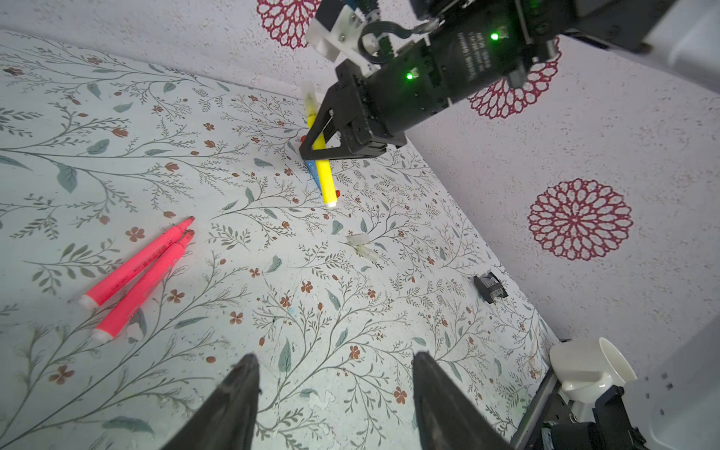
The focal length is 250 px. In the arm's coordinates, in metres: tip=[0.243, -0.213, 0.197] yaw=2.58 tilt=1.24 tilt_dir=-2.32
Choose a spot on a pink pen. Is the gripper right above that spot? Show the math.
Pink pen: at (126, 272)
Spot straight below the gripper: (231, 424)
Gap right in the image: about -0.125 m
Gap up in the image: about 0.102 m
Image right, in the arm's axes = (cos(yaw), sin(yaw)) = (cos(2.58), sin(2.58)) = (-0.846, 0.533)
Image up, in the arm's axes = (-sin(yaw), cos(yaw)) = (-0.533, -0.846)
Move = gap right * image right + gap up * image up = -0.125 * (-0.846, 0.533) + 0.102 * (-0.533, -0.846) = (0.051, -0.153) m
Target = tip + move = (0.243, -0.213) + (0.051, -0.153) = (0.294, -0.366) m
Distance to move = sqrt(0.051^2 + (-0.153)^2) = 0.161 m
Lined up (within 0.02 m)? 0.161 >= 0.02, so no
